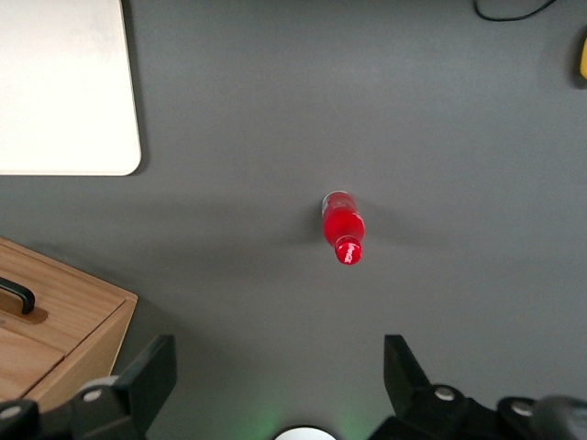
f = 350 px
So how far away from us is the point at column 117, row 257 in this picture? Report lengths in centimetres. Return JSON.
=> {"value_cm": 60.1}
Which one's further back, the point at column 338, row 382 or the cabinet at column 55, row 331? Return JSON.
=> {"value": "point at column 338, row 382"}
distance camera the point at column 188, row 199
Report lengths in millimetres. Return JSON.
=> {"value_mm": 565}
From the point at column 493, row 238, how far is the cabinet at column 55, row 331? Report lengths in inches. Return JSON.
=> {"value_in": 26.2}
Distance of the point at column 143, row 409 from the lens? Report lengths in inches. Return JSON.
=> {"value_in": 4.6}
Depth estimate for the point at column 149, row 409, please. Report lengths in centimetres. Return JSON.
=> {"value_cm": 12.1}
